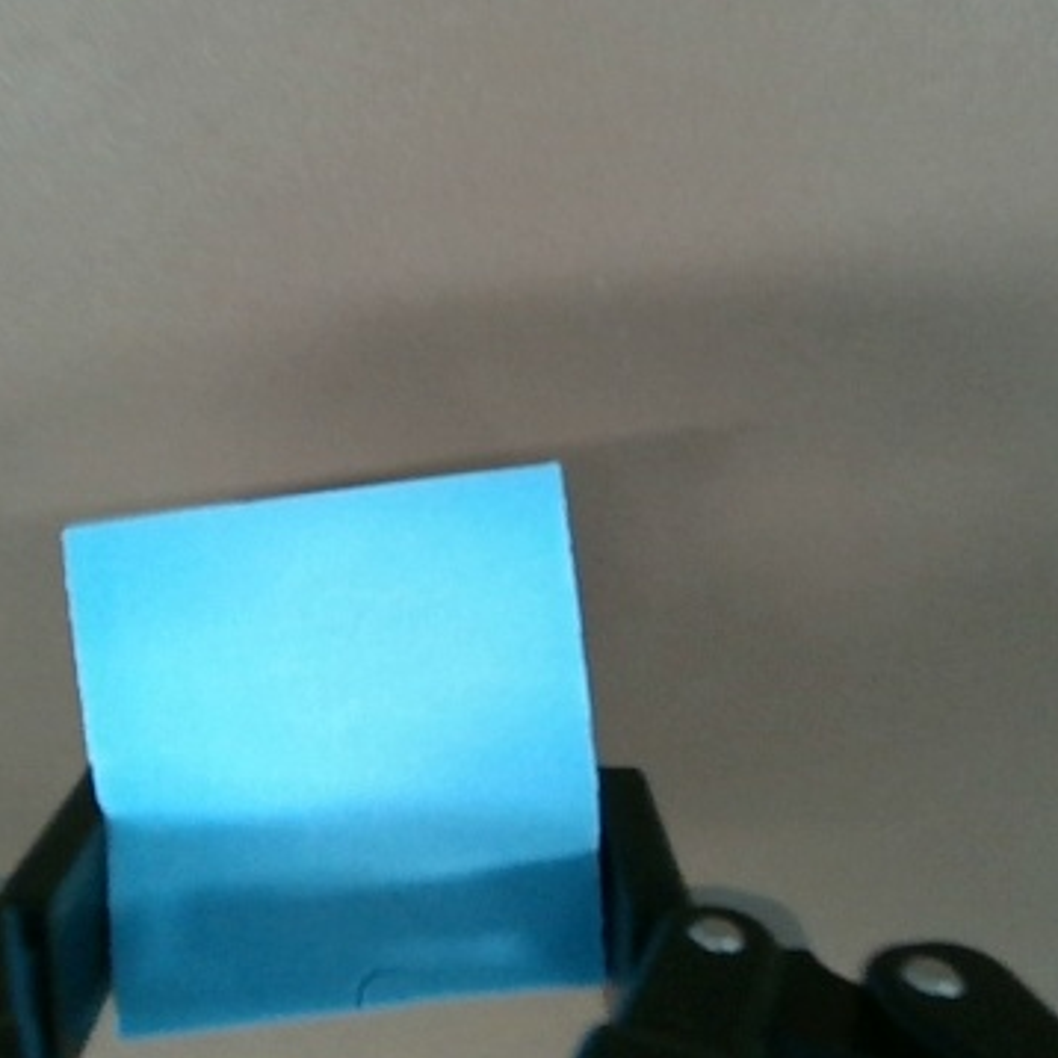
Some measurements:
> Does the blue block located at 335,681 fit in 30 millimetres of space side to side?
No.
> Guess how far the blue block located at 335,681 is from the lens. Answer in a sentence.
In camera coordinates, the blue block located at 335,681 has a depth of 0.141 metres.
